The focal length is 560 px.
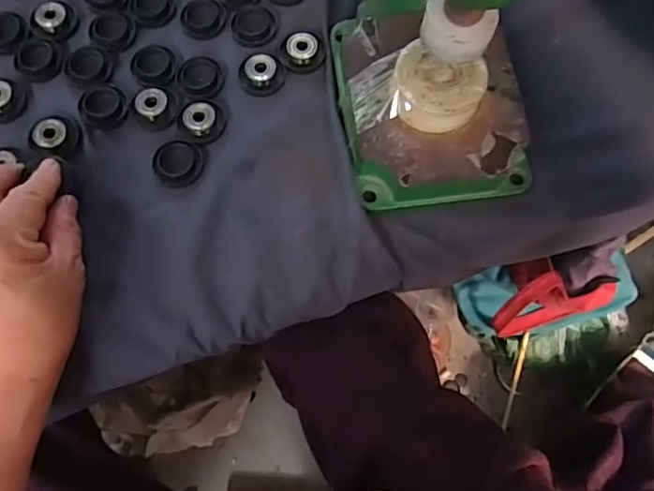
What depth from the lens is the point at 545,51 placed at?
40.5 centimetres

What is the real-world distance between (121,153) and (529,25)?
1.008ft

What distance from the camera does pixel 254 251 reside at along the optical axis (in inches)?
14.14

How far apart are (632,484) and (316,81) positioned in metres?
0.56

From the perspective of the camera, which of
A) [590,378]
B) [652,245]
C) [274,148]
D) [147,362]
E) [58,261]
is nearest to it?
[58,261]

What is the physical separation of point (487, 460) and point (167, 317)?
255 millimetres

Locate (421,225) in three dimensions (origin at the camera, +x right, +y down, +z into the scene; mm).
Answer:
(62, -13, 365)

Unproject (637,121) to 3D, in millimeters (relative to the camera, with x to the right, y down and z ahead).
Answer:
(216, -86, 388)

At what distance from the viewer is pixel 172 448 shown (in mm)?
767

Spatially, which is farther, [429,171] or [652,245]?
[652,245]

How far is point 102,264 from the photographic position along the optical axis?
0.35 metres

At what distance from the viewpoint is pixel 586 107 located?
391 mm

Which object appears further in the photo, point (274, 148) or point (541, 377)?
point (541, 377)

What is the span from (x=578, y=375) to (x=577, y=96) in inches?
20.17

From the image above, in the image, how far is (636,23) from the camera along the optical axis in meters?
0.42

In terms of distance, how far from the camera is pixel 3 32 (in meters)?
0.40

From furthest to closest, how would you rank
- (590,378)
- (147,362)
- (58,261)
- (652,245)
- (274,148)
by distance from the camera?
(652,245), (590,378), (274,148), (147,362), (58,261)

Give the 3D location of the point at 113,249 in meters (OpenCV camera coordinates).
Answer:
(-0.137, 0.003, 0.359)

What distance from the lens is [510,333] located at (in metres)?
0.73

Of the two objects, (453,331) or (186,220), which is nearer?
(186,220)

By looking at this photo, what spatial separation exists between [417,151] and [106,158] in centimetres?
20.9

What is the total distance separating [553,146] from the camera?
38.2 centimetres

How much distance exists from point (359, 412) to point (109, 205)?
220 mm
